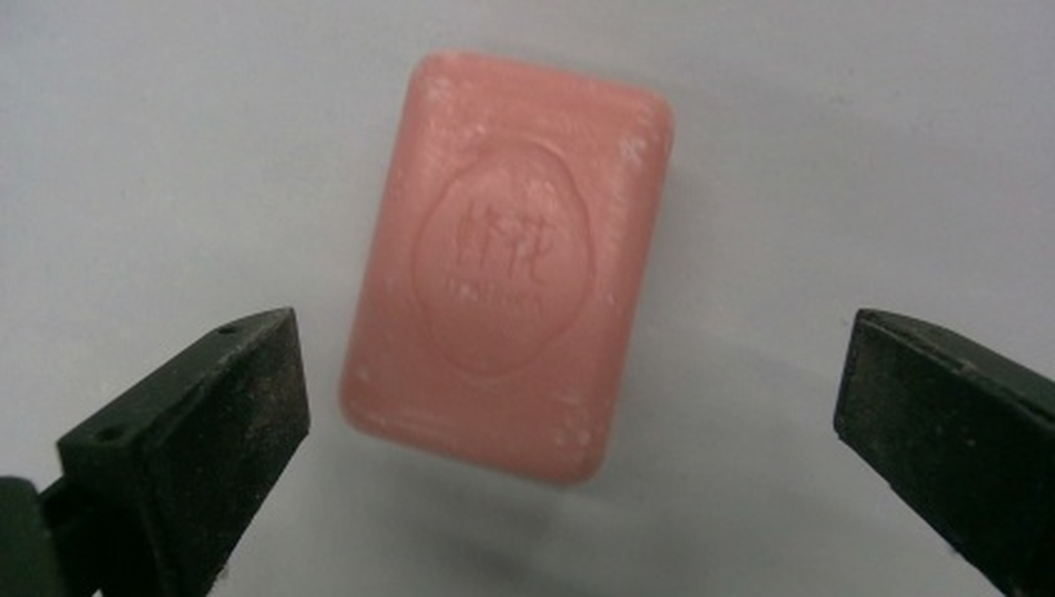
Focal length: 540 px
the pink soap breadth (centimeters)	4.9
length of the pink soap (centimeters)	7.2
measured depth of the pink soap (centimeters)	9.7
